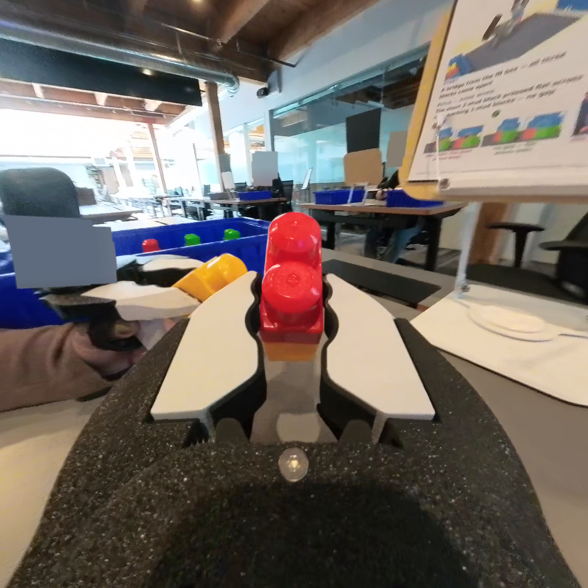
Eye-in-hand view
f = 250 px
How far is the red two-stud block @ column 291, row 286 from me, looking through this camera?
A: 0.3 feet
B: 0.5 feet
A
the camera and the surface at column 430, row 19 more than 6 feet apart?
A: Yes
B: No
A
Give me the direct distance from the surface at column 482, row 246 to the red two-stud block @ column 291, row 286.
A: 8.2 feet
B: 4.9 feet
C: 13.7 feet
A
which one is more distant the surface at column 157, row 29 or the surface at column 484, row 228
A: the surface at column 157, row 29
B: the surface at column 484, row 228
A
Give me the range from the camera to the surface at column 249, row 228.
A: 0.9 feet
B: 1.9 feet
B
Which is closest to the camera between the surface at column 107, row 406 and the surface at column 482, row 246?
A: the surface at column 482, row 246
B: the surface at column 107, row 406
B
